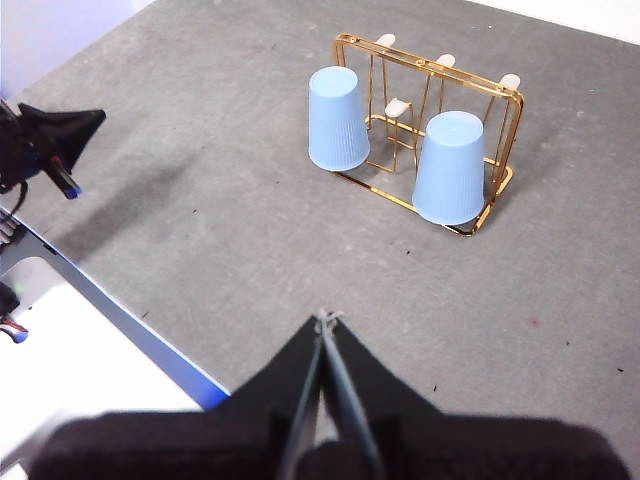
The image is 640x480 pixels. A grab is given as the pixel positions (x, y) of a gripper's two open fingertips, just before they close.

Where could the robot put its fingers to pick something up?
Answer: [[301, 112], [370, 102]]

